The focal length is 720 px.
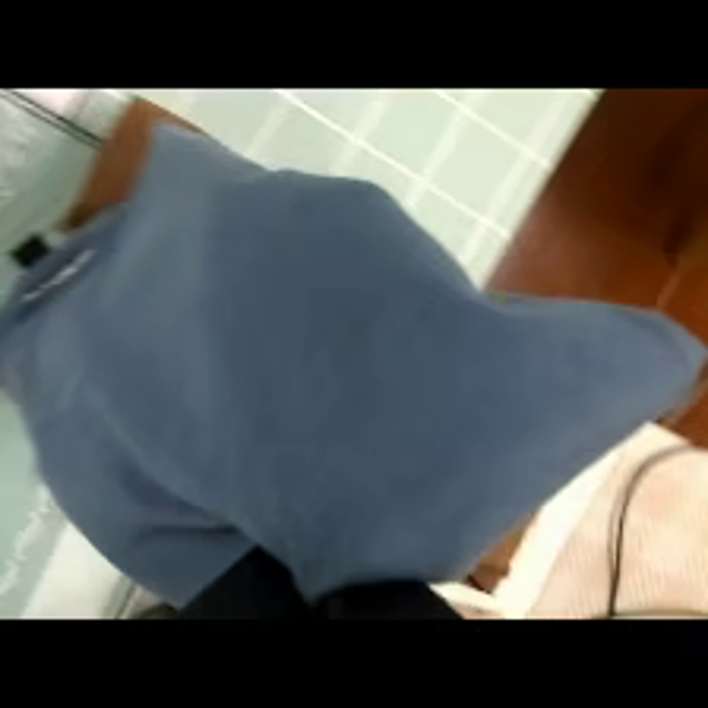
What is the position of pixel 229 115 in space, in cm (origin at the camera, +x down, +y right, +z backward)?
(-17.4, -4.9, -45.2)

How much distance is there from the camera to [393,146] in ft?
1.561

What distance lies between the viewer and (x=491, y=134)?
488 mm

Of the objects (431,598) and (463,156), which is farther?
(463,156)

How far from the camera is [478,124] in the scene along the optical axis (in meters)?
0.485

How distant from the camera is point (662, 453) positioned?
0.550 m

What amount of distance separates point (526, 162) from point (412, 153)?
8.1 centimetres

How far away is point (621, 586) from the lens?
0.558 m

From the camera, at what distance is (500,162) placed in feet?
1.612

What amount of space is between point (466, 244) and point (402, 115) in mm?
95

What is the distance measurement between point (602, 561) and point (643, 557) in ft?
0.116

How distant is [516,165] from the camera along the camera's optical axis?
0.494 m

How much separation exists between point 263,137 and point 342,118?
0.175ft

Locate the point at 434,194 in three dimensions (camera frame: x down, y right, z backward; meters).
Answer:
(-0.134, 0.085, -0.485)

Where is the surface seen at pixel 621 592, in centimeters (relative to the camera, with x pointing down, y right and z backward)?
(15.3, 24.1, -55.9)

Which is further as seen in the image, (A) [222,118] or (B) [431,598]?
(A) [222,118]

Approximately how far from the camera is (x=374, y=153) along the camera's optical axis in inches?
18.65

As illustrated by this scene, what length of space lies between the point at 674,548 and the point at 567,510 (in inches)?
4.10

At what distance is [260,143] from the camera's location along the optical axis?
0.458m

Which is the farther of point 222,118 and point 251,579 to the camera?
point 222,118
